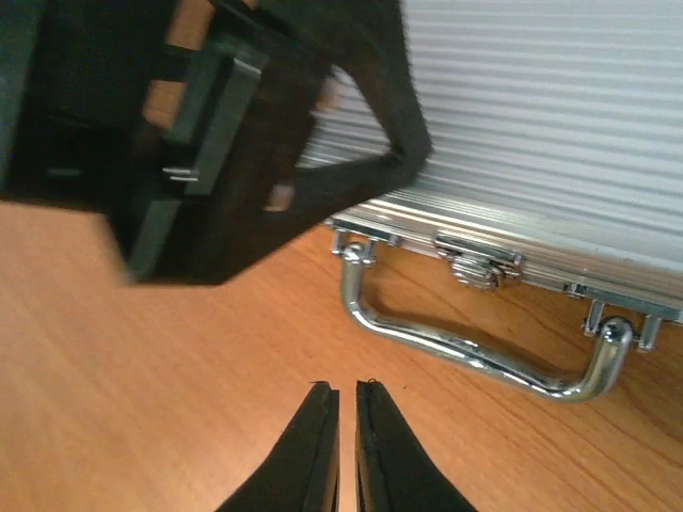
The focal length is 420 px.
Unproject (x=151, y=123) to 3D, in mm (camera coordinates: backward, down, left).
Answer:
(-75, -24, 35)

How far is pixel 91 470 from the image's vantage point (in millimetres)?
224

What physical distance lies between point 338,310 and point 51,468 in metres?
0.19

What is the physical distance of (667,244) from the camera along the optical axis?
10.0 cm

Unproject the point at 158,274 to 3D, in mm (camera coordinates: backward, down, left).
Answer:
(-73, 3, 32)

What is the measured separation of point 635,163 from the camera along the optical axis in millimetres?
107

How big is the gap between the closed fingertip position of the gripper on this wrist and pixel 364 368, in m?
0.09

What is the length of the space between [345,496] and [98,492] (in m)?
0.14

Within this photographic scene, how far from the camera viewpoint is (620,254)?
10.3 cm

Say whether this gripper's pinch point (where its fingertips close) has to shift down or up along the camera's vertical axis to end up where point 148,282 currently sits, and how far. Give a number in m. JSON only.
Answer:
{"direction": "up", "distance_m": 0.029}

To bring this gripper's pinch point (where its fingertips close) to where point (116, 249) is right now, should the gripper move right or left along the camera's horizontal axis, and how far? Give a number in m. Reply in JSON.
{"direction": "left", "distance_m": 0.043}

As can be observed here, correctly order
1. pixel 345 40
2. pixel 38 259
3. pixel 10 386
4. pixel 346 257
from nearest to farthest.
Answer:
pixel 345 40
pixel 346 257
pixel 10 386
pixel 38 259

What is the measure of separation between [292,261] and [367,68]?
13.9cm

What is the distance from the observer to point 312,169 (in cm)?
10.6

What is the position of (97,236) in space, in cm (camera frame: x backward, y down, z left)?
(-27.0, -1.2, 15.9)

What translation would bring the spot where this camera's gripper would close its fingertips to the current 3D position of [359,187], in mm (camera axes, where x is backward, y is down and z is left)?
(-16, -52, -3)

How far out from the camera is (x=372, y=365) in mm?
182

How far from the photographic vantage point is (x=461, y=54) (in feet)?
0.45

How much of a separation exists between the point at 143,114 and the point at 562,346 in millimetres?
156

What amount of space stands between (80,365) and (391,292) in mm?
194

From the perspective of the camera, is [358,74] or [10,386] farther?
[10,386]

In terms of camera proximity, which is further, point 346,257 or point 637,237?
point 346,257

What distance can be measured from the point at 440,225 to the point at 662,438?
0.346 ft

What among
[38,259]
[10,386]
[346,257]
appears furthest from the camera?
[38,259]

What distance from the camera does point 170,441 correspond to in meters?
0.21

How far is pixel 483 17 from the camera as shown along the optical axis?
0.14 m

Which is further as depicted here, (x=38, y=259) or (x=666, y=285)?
(x=38, y=259)
